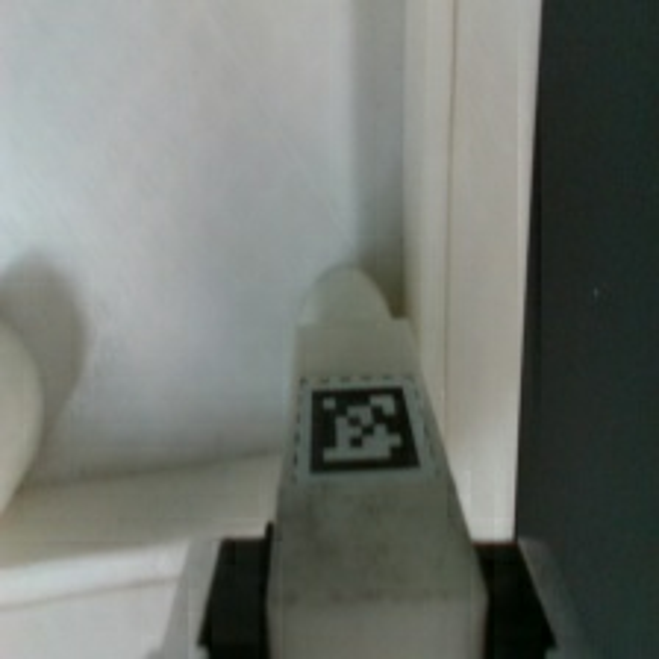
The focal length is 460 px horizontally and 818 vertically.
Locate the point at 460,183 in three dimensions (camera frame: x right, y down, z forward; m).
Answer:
(0.032, -0.020, 0.118)

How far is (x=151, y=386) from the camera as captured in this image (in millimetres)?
151

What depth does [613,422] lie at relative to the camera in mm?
167

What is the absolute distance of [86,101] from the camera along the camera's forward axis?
133 mm

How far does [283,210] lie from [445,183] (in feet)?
0.165

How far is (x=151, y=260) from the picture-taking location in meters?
0.143

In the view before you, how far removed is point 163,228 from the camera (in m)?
0.141

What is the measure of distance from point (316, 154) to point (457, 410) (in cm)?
5.9

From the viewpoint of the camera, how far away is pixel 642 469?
171 mm

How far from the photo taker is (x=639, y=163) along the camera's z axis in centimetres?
14.9

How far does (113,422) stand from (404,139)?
0.106 m

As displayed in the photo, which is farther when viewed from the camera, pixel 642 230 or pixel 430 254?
pixel 642 230

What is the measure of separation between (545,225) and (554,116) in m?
0.019

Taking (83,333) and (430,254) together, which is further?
(83,333)

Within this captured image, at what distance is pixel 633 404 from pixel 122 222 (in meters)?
0.176

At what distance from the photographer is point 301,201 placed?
14.2cm

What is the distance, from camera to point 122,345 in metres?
0.148

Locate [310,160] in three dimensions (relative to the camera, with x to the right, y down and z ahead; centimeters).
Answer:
(-0.7, -2.8, 14.0)

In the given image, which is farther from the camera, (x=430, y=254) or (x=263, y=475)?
(x=263, y=475)

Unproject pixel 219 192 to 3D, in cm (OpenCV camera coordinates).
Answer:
(-3.5, -2.2, 14.0)
